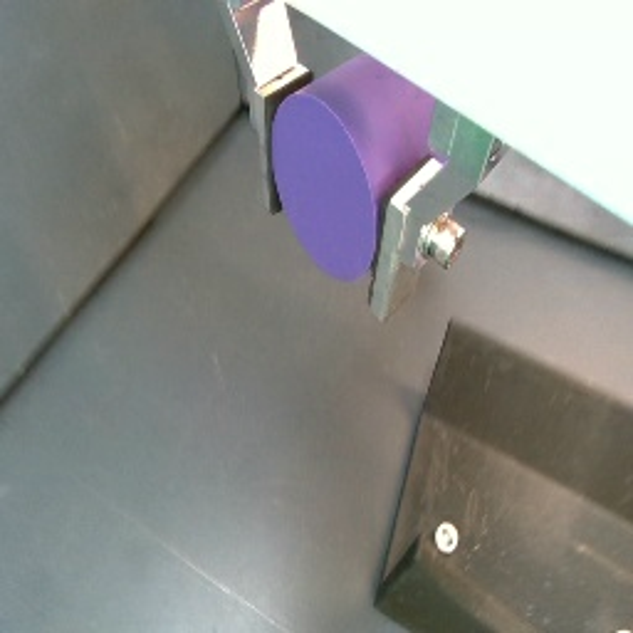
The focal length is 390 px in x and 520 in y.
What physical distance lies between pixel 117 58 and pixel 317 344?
0.200 m

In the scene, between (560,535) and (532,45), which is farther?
(560,535)

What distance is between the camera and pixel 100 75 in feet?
0.826

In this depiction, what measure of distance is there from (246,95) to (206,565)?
0.279 metres

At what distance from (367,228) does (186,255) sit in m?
0.175

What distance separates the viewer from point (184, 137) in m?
0.293

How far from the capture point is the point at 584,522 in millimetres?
185

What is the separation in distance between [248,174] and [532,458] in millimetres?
239

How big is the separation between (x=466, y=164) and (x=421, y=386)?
142 mm

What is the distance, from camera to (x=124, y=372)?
0.222m

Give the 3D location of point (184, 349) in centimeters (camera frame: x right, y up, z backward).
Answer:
(-7.4, -1.4, -23.1)

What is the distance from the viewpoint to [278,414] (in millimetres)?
214

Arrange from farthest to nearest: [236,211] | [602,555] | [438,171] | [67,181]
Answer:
[236,211], [67,181], [602,555], [438,171]

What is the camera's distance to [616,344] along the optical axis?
0.241m

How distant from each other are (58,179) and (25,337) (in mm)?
73

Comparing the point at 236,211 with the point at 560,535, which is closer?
the point at 560,535

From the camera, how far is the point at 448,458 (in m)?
0.197

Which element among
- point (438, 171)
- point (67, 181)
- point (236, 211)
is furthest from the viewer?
point (236, 211)

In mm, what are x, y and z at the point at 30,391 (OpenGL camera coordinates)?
(-156, -31, -215)

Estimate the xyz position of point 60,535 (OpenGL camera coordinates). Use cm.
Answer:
(-11.8, -7.7, -18.2)

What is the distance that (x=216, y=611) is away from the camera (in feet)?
0.557

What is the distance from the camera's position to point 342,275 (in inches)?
5.57

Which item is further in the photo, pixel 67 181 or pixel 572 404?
pixel 67 181
